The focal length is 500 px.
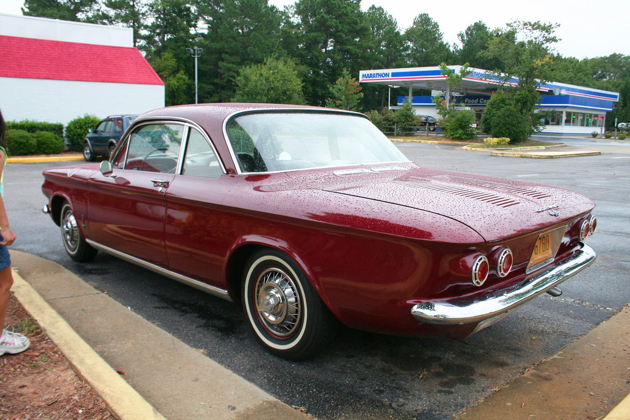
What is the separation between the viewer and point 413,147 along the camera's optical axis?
2795cm

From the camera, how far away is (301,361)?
3.06 meters

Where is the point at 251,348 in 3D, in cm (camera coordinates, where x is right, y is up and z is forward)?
(-42, -92, 329)

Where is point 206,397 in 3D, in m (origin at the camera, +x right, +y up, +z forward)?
(-0.58, -1.00, 2.64)

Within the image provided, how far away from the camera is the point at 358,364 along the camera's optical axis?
308cm

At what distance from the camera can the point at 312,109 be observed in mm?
4074

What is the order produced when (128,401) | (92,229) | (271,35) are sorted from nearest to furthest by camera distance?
(128,401) → (92,229) → (271,35)

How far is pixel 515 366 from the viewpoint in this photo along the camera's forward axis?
119 inches

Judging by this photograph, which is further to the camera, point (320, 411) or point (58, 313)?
point (58, 313)

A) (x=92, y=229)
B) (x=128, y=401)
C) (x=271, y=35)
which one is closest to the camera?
(x=128, y=401)

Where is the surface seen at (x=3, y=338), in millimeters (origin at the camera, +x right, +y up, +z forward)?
(-1828, -756, 2930)

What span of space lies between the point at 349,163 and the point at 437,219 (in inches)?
57.9

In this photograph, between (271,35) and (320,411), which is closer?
(320,411)

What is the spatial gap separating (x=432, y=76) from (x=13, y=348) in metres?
42.8

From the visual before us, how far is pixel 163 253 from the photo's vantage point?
3744 mm

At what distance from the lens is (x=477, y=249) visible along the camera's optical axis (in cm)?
238

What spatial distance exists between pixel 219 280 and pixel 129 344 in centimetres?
71

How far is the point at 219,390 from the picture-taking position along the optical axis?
2715 mm

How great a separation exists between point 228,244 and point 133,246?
1271mm

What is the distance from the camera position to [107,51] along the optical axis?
1040 inches

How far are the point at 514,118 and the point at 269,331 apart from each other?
96.7ft

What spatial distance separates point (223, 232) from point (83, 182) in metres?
2.20
